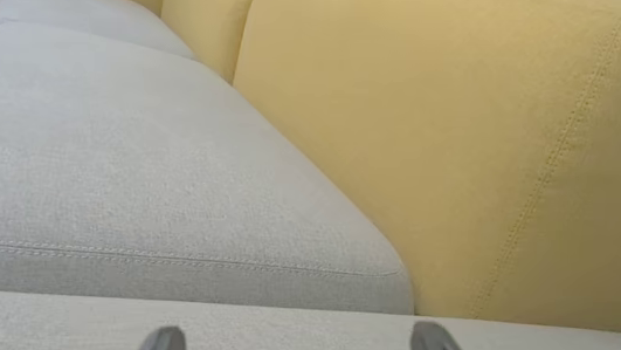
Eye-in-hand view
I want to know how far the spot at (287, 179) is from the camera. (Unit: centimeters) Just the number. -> 75.5
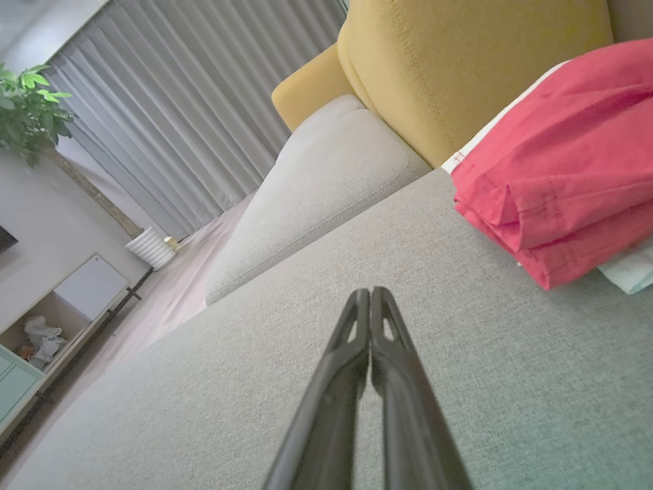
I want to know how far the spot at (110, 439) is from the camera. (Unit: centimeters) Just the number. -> 35.3
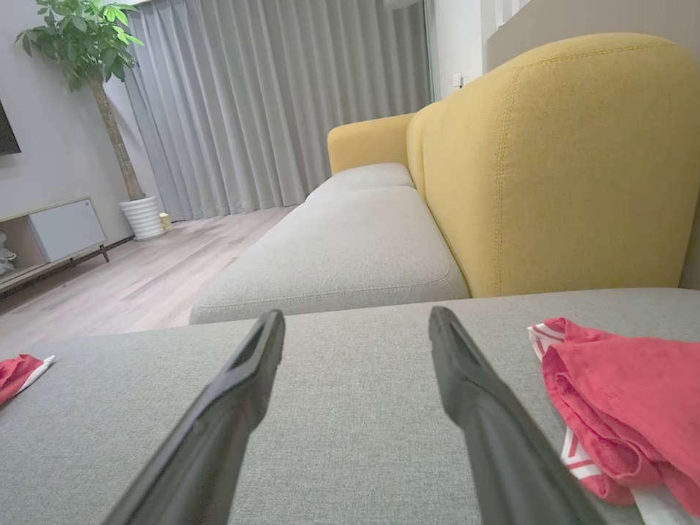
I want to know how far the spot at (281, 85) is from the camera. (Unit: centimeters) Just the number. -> 362.7
